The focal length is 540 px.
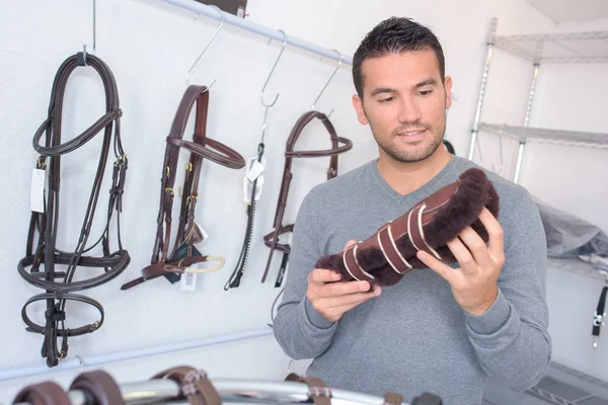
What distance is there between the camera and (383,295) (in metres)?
0.99

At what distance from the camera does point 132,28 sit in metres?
1.24

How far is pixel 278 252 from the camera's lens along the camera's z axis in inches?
65.8

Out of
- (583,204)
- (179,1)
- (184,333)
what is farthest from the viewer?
(583,204)

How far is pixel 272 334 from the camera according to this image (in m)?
1.68

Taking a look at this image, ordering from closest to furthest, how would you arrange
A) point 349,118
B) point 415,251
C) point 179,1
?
point 415,251
point 179,1
point 349,118

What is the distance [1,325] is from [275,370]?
2.80ft

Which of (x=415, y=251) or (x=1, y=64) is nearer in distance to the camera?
(x=415, y=251)

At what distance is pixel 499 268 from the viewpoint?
2.36 ft

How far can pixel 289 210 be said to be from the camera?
1687 millimetres

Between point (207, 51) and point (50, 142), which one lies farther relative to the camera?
point (207, 51)

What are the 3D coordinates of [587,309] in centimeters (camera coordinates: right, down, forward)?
(115, 43, 220)

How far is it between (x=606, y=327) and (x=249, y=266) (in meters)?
1.48

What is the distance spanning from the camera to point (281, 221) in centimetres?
154

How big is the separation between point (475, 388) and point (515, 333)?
0.21 metres

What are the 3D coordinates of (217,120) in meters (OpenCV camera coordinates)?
(-0.23, -0.22, 1.45)

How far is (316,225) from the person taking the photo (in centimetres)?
108

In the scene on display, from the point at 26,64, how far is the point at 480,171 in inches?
36.5

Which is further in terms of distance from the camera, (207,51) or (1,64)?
(207,51)

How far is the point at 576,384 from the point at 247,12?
1.70 metres

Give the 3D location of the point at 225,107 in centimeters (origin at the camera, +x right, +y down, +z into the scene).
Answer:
(-21, -26, 146)

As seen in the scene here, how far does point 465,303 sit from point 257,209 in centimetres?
91

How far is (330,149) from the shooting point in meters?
1.65
